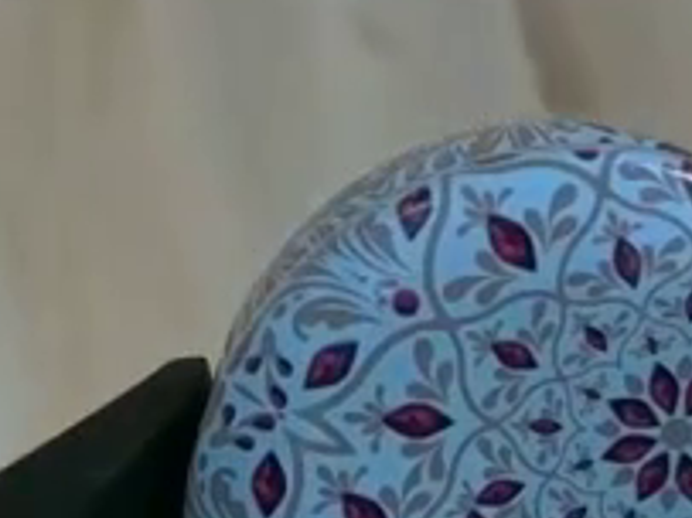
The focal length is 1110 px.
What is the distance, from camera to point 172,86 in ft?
0.896

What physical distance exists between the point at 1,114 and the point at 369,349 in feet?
0.720

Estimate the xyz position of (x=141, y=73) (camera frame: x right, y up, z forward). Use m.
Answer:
(-0.049, 0.045, 0.275)

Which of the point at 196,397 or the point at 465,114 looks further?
the point at 465,114

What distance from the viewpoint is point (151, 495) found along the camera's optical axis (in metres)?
0.086

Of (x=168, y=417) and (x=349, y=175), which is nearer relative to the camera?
(x=168, y=417)

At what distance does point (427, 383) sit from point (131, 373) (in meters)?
0.197

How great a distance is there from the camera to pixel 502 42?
10.20 inches

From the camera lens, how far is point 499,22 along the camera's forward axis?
259 mm

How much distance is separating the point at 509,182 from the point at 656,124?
0.599 feet

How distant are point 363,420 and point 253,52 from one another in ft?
0.650

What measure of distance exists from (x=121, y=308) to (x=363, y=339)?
0.197 meters

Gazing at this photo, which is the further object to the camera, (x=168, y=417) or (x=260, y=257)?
(x=260, y=257)

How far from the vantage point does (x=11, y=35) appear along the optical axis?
0.281m

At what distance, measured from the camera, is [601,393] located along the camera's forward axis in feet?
0.267

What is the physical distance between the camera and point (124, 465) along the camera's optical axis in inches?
3.28

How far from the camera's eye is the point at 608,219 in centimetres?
8.0

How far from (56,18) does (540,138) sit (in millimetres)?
218

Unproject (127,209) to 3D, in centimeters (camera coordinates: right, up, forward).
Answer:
(-5.2, 1.2, 27.3)

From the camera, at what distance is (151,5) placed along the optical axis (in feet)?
0.903

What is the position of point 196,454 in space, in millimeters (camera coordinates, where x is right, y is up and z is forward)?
(-11, -15, 87)
